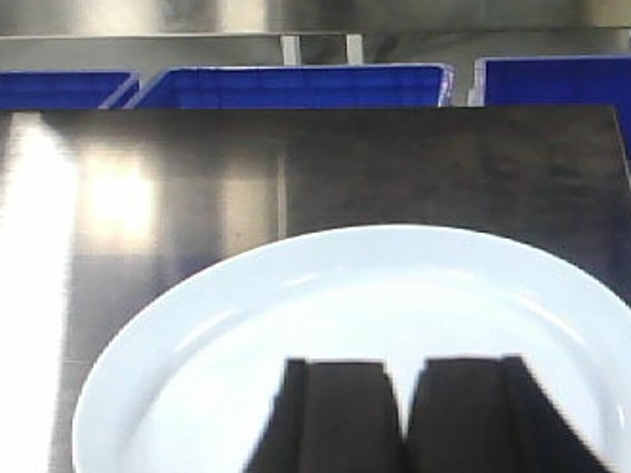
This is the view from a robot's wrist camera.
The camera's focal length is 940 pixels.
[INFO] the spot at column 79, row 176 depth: 52.2 cm.
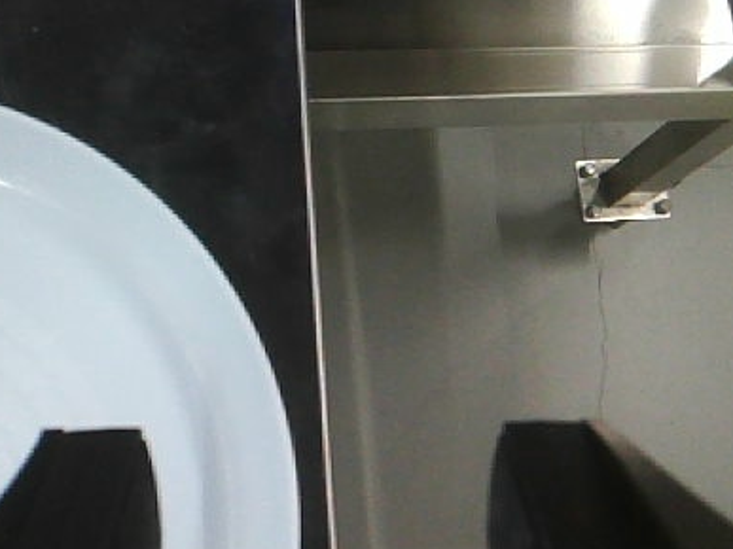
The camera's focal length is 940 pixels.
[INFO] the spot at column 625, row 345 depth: 113.2 cm.
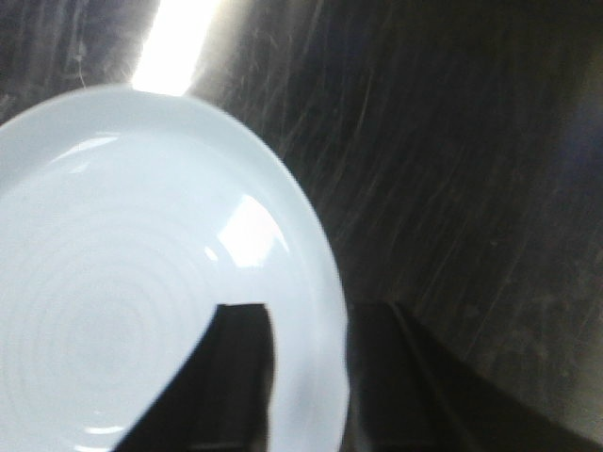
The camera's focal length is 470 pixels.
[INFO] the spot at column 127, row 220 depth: 20.3 cm.
